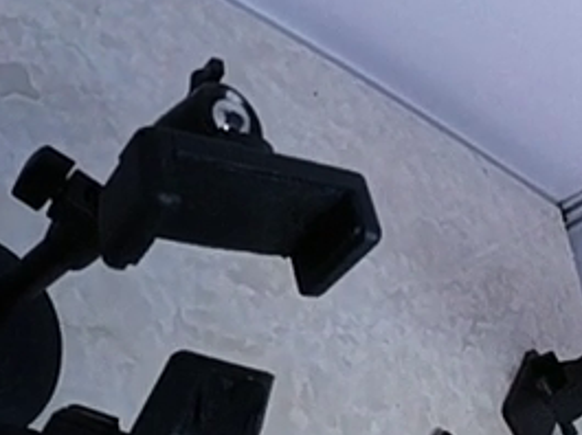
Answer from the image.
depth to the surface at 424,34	77.5 cm
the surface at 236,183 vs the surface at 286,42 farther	The surface at 286,42
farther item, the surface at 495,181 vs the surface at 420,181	The surface at 495,181
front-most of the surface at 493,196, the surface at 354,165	The surface at 354,165
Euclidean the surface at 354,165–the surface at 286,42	12.9 cm
